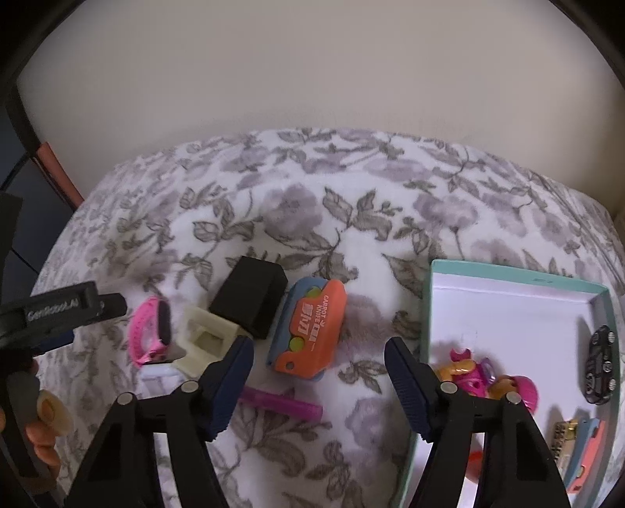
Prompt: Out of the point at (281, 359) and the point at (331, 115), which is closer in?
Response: the point at (281, 359)

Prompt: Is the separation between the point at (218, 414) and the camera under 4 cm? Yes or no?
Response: no

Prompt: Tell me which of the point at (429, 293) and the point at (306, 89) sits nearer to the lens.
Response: the point at (429, 293)

